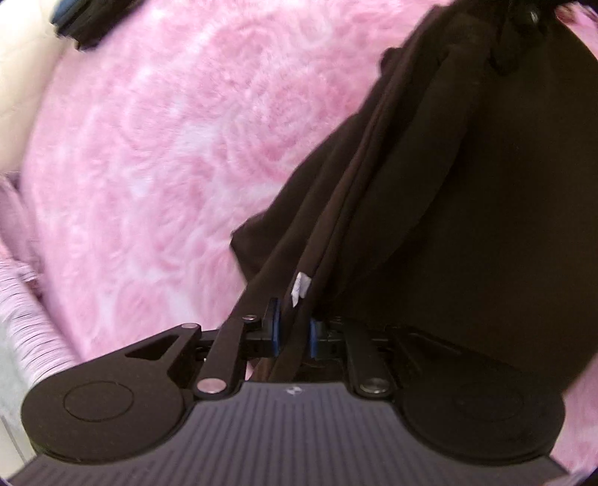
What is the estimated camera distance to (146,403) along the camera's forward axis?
0.165 ft

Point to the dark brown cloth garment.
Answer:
(467, 224)

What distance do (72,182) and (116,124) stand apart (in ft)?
0.552

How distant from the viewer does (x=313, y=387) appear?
6.3cm

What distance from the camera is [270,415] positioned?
0.053 meters

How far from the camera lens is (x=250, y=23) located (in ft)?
0.736

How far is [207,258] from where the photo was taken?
24.6cm

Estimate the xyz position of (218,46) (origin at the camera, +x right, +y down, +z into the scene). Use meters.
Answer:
(-0.091, -0.220, 0.241)

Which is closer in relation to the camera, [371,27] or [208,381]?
[208,381]

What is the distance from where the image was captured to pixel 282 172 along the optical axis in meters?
0.217

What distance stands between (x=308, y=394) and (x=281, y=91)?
9.07 inches

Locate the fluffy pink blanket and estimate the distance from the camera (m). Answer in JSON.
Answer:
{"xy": [150, 149], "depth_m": 0.278}

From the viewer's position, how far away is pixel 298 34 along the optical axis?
0.676 ft

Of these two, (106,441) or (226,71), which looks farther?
(226,71)

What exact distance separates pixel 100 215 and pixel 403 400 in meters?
0.418

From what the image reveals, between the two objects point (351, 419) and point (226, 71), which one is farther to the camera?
point (226, 71)

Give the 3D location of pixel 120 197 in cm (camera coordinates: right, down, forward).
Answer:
(-23.1, -6.2, 30.0)

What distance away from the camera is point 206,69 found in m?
0.247

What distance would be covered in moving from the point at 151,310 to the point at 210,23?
35.2 centimetres
